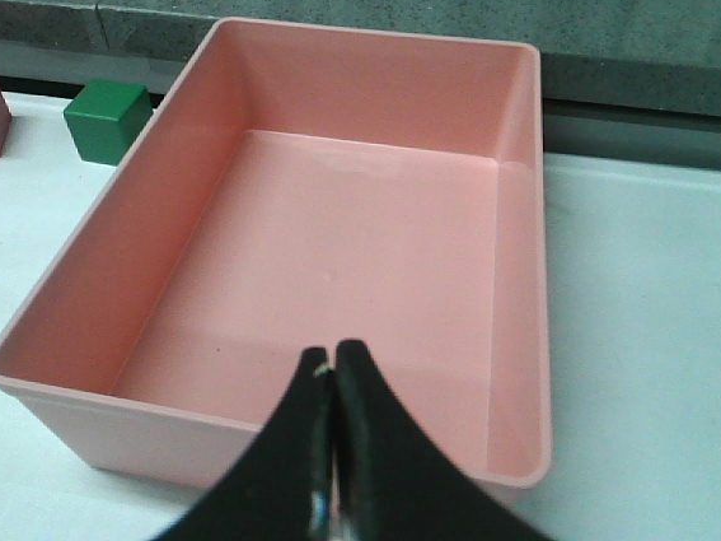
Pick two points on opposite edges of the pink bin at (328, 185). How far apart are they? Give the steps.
Actual span ≈ 24.1 cm
Edge pixels: (67, 245), (544, 267)
Apparent span = √((544 − 67)² + (267 − 245)²) = 478 px
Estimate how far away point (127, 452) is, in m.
0.309
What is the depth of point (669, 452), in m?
0.348
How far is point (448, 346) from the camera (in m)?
0.391
